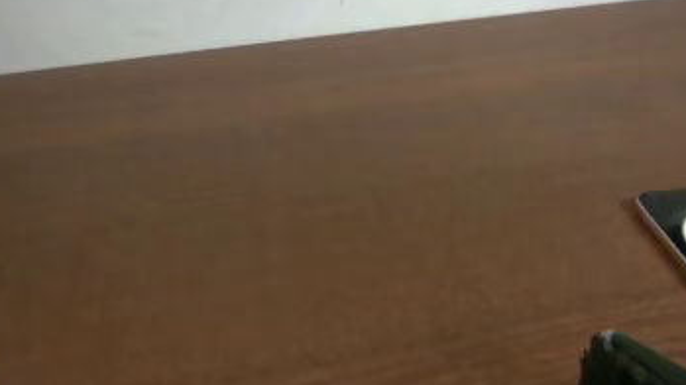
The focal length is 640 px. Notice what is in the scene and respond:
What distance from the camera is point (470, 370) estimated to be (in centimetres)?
30.3

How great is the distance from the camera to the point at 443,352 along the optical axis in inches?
12.22

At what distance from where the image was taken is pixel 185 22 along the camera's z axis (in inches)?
22.88

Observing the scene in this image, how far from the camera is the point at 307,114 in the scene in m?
0.496

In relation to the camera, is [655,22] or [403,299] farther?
[655,22]

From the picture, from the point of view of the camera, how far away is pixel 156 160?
450 mm

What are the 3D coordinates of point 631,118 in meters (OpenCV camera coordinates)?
(0.209, -0.055, 0.476)

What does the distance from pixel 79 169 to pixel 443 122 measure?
0.268 m

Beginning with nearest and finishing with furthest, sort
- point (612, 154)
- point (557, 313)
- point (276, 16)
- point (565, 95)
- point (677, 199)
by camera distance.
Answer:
point (557, 313) → point (677, 199) → point (612, 154) → point (565, 95) → point (276, 16)

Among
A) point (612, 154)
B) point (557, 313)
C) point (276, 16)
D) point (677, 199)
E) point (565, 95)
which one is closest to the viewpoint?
point (557, 313)

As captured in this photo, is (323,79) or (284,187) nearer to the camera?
(284,187)

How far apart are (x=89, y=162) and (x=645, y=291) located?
1.186 ft

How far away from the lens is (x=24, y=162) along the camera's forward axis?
453 mm

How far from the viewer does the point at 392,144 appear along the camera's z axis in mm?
459

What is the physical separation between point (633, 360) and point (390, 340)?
23.7 cm

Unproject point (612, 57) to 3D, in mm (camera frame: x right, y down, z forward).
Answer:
(231, -117, 558)

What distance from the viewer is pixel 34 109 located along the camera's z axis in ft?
1.703

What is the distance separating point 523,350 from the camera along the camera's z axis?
1.019 feet

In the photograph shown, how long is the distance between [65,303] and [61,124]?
0.208m

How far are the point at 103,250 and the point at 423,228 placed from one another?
0.190 metres

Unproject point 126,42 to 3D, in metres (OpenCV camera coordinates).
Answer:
(-0.205, -0.142, 0.580)

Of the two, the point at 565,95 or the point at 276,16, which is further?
the point at 276,16

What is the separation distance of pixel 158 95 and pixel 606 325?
0.382 metres
